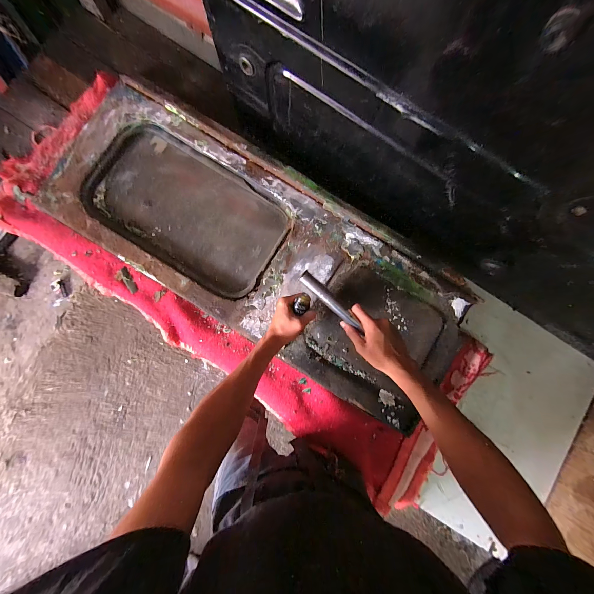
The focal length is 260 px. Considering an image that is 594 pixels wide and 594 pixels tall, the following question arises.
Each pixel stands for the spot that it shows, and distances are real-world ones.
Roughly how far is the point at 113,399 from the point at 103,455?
24.6cm

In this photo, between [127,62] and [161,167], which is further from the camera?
[127,62]

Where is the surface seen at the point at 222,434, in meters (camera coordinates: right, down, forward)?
(-0.105, 0.196, 0.374)

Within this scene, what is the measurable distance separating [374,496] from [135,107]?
1060 millimetres

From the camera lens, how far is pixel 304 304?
507 millimetres

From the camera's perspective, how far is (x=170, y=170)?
627 mm

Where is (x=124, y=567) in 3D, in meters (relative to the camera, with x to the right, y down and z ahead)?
(-0.136, 0.214, 0.208)

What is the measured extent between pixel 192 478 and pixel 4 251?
1.749 m

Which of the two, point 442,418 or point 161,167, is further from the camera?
point 161,167

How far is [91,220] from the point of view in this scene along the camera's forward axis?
59.3cm

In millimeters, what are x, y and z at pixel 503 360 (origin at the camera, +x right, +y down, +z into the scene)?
(539, 166, 687)

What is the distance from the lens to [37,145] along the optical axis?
0.667m

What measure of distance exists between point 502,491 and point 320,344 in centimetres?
36.3

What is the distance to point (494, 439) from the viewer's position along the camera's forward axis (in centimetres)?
66.4

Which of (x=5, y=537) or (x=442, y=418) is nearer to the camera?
(x=442, y=418)

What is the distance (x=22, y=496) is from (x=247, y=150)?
1.733m

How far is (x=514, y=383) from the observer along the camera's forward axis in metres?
0.689

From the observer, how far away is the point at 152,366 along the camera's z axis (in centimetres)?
127.3

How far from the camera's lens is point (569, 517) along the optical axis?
1.953 ft

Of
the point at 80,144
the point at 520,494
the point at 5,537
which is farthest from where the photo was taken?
the point at 5,537

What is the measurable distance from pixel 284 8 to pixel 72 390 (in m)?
1.578

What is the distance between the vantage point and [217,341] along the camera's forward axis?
64.4 cm

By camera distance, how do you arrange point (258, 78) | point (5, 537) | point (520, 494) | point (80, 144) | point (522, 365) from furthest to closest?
point (5, 537)
point (522, 365)
point (80, 144)
point (258, 78)
point (520, 494)
